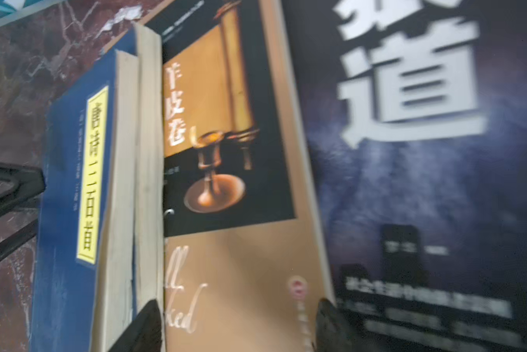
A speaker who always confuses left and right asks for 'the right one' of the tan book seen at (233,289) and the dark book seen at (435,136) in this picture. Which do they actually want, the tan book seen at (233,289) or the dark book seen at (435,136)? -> the tan book
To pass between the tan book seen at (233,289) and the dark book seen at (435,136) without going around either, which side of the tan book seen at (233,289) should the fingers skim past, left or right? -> right
